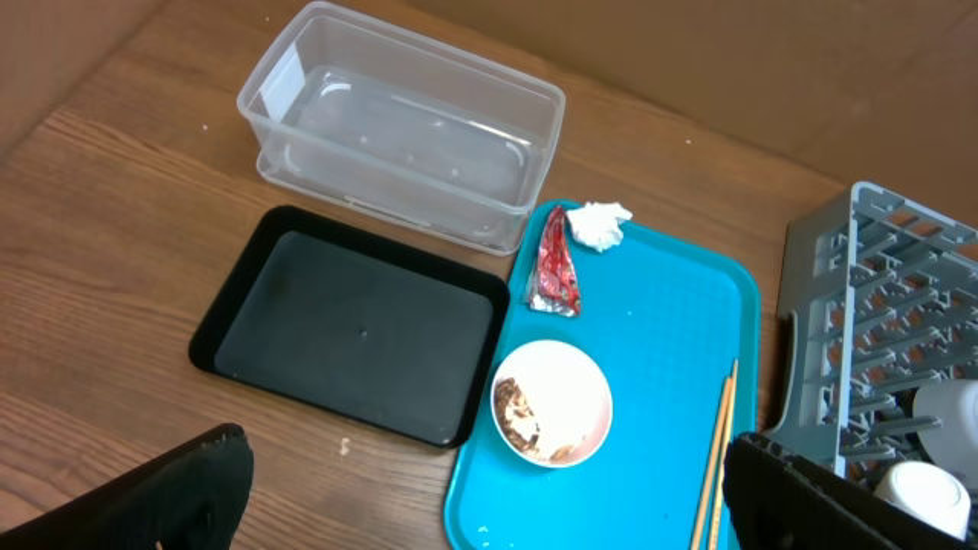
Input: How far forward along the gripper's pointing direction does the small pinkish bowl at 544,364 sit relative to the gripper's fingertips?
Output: Around 0.349 metres
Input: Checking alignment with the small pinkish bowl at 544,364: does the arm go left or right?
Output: Right
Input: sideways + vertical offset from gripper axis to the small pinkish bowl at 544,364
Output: Right by 0.056 metres and down by 0.234 metres
